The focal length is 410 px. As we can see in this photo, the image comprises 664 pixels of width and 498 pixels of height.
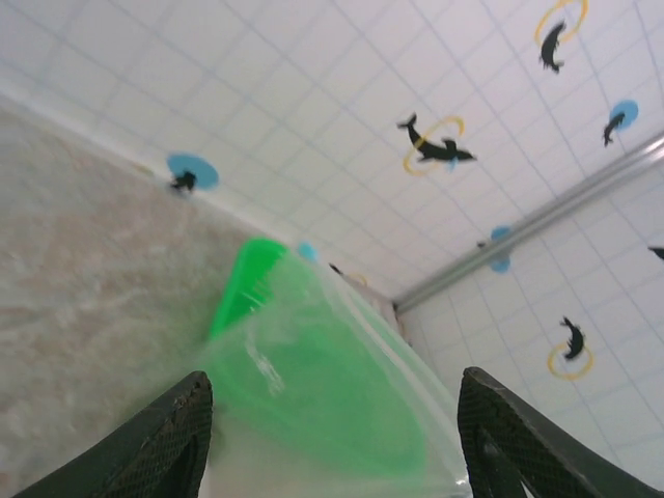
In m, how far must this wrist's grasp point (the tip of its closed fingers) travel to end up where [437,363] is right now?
0.93

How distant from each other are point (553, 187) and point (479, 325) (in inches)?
13.24

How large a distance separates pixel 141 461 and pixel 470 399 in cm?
6.5

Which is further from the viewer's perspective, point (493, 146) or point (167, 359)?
point (493, 146)

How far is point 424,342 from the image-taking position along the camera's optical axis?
1000mm

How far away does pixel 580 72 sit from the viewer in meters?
0.66

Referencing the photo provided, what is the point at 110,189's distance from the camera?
0.57 metres

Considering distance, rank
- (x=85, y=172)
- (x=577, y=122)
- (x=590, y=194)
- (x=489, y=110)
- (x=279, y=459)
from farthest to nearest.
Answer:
(x=590, y=194)
(x=577, y=122)
(x=489, y=110)
(x=85, y=172)
(x=279, y=459)

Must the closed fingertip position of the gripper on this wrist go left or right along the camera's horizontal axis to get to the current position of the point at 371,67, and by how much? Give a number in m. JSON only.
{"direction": "right", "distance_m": 0.059}

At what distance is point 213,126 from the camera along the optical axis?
2.056ft

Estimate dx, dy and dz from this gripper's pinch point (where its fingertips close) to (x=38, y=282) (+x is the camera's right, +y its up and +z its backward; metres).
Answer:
(-0.311, -0.001, -0.331)

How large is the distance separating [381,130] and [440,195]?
0.21m

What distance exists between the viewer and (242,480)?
18.36 inches

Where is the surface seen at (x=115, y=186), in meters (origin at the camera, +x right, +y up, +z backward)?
(-0.307, 0.093, -0.577)

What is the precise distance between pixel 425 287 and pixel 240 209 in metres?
0.52

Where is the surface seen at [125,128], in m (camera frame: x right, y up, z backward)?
(-0.309, 0.185, -0.607)

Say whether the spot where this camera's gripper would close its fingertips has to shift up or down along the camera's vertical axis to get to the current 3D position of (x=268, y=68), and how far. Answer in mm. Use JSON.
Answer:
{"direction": "up", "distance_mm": 291}

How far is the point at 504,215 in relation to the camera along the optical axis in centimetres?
89.2

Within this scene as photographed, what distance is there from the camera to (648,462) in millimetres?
638

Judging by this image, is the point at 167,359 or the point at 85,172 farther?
the point at 85,172

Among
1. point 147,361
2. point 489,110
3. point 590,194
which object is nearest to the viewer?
point 147,361

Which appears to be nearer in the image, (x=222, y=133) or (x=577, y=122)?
(x=222, y=133)

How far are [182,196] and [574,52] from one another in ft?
2.21

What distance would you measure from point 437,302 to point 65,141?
32.86 inches

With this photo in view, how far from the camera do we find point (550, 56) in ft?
2.05

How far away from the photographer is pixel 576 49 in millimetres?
624

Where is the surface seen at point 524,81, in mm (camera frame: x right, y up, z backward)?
(313, 274, -652)
